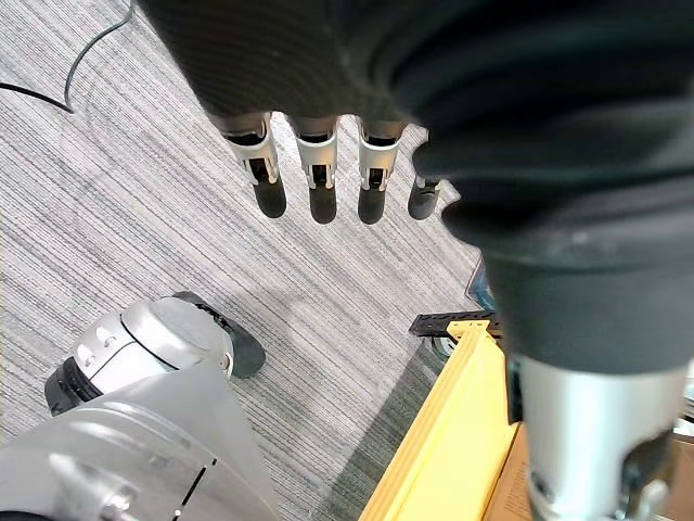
Q1. I'm wondering how far the point at [128, 53] is from the point at [205, 460].
[A] 1.447 m
[B] 3.098 m
[C] 0.316 m
[D] 0.676 m
A1. [D] 0.676 m

Q2. How far back from the lens is the point at [84, 224]?
[A] 0.338 m
[B] 0.500 m
A2. [B] 0.500 m

Q3. What's farther from the viewpoint: the point at [241, 40] or the point at [410, 343]?
[A] the point at [410, 343]
[B] the point at [241, 40]
A3. [A] the point at [410, 343]

Q4. Distance of the point at [205, 460] from the lens?
[A] 0.045 m
[B] 0.114 m
[C] 0.071 m
[D] 0.181 m
A4. [D] 0.181 m

